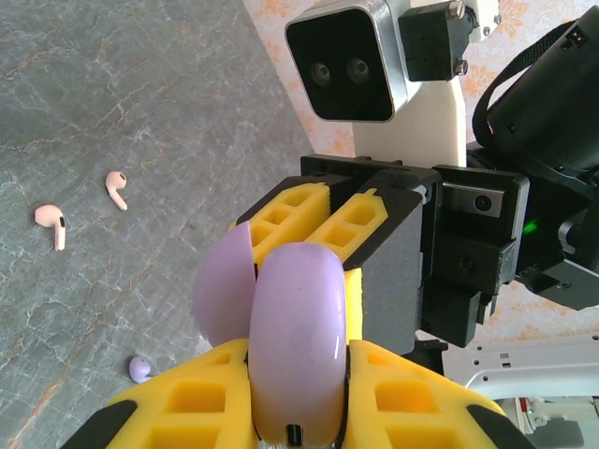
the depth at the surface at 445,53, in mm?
About 118 mm from the camera.
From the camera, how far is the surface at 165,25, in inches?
17.0 in.
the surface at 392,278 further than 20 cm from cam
No
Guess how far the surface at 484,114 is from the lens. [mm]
It's 193 mm away.
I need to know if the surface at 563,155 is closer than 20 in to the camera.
Yes
